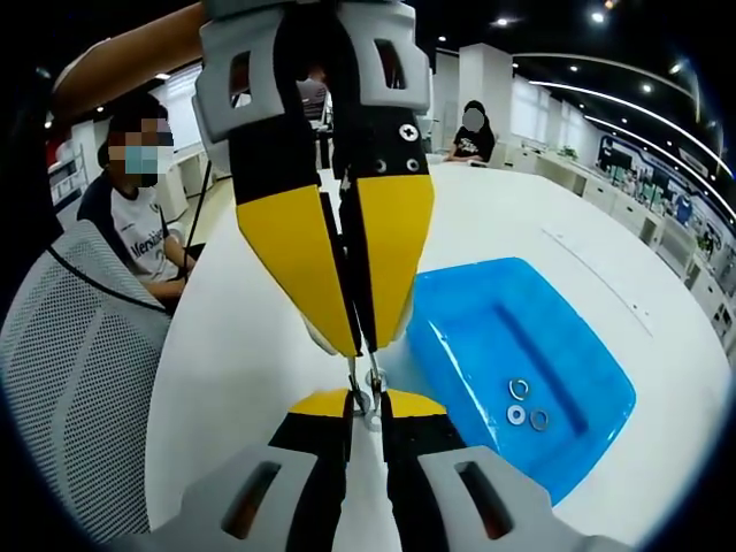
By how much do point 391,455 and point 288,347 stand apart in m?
0.138

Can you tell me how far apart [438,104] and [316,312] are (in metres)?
4.565

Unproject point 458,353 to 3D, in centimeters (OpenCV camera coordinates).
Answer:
(6.7, 5.5, 17.3)

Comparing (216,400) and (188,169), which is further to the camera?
(188,169)

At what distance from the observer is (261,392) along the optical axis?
147 mm

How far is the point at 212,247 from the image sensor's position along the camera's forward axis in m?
0.303

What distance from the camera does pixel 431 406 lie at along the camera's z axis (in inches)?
3.26

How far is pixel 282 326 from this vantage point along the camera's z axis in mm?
197

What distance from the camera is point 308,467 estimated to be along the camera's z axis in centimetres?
5.0

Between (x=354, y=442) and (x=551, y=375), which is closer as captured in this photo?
(x=354, y=442)

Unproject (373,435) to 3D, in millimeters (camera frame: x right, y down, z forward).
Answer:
(2, 95, 128)

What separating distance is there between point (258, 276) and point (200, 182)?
4.080 m

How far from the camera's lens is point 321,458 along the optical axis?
0.056 meters

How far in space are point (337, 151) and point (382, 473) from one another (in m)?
0.156

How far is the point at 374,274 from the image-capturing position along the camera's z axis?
0.060m

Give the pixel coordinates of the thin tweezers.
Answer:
(352, 367)

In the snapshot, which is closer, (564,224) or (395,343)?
(395,343)

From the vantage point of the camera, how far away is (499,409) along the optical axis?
0.132 meters
